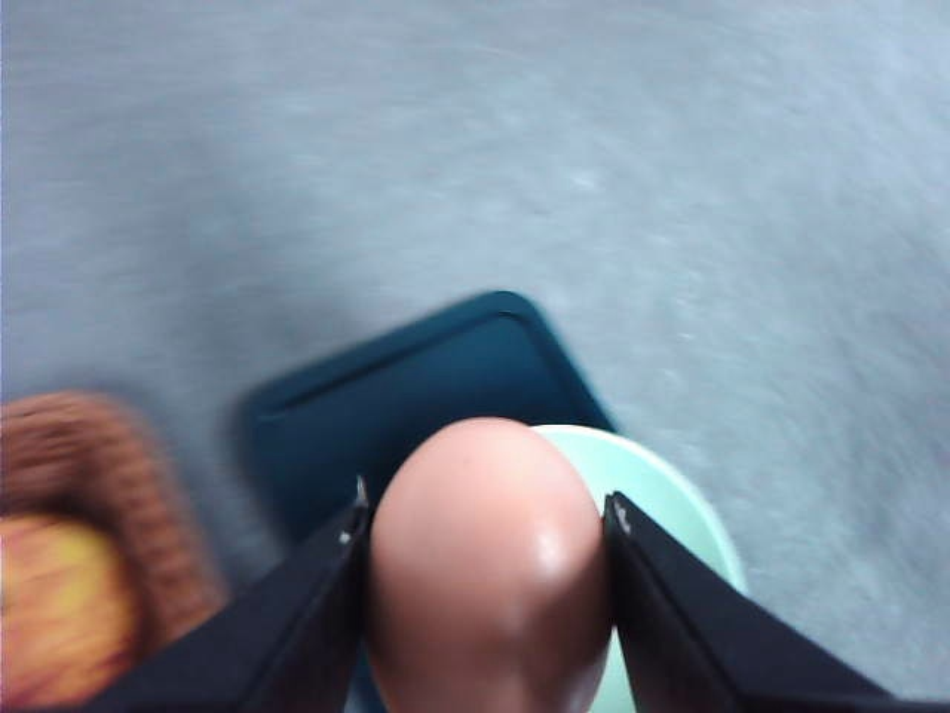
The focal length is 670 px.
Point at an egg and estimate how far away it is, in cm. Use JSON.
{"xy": [490, 593], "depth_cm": 10.2}
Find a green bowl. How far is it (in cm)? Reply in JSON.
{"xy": [612, 461], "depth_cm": 28.7}
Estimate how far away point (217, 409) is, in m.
0.32
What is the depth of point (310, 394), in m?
0.33
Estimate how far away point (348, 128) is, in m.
0.41
